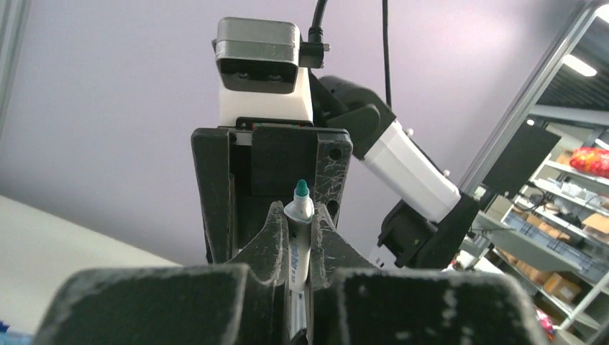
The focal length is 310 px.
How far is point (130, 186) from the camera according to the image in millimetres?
727

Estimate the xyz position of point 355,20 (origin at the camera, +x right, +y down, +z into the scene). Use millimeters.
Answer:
(106, -315, 638)

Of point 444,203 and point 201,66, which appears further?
point 201,66

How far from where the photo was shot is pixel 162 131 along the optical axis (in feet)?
2.28

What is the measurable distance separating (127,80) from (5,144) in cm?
31.5

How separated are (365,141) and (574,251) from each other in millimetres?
4290

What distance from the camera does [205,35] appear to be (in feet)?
2.10

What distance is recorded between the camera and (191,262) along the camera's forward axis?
79.7cm

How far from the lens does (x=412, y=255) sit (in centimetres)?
42.5

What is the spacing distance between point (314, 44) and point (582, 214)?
454.9cm

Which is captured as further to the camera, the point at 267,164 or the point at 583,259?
the point at 583,259

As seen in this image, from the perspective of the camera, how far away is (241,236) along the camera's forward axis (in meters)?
0.21

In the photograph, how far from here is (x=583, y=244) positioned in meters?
3.32

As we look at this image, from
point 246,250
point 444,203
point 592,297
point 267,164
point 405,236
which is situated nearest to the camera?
point 246,250

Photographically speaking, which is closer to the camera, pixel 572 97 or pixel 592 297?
pixel 592 297

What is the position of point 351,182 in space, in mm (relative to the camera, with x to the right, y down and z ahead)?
(110, 25, 732)

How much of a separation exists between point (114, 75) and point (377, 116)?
618 mm

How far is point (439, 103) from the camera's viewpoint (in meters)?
0.70

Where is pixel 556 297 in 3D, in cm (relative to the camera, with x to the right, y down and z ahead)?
(267.2, 133.4, 323.4)

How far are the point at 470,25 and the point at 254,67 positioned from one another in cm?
66.9

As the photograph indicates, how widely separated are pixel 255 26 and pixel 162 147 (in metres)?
0.63

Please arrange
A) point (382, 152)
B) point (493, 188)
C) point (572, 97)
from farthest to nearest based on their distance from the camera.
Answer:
point (572, 97) > point (493, 188) > point (382, 152)

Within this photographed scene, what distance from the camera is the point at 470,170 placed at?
74.3 cm
